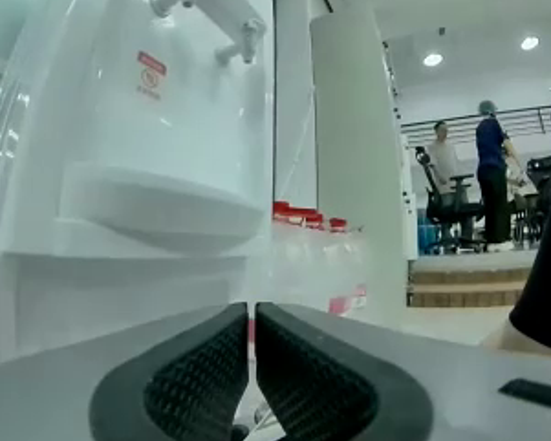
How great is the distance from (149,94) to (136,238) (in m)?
0.140

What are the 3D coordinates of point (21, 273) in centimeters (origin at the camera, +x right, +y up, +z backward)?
(-16.1, -4.2, -13.8)

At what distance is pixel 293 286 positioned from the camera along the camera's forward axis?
0.672 metres

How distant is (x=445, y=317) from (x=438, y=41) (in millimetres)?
4470

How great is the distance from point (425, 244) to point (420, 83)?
3.485 m

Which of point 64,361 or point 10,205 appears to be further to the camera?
point 10,205

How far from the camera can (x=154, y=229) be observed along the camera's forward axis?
0.193 metres

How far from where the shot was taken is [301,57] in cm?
168.8

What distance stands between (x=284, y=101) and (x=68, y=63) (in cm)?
173.3

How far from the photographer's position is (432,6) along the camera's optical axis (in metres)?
2.665

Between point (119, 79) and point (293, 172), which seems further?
point (293, 172)

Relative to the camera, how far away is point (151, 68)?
22.2cm

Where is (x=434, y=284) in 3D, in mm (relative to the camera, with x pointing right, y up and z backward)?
(1178, -502, -1944)

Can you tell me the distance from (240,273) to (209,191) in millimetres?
201

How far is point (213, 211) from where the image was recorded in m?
0.226

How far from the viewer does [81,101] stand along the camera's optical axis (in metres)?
0.165

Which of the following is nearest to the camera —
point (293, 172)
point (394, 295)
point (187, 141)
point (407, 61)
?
point (187, 141)

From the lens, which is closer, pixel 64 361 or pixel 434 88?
pixel 64 361

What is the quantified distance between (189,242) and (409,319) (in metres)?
1.693

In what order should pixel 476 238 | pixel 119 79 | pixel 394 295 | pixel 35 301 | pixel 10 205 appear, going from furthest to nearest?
pixel 476 238
pixel 394 295
pixel 119 79
pixel 35 301
pixel 10 205

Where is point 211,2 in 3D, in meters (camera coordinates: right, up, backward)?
(-0.082, 0.288, -0.289)

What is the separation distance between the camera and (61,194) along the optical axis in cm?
13.5

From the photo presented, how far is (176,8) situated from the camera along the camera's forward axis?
0.798ft
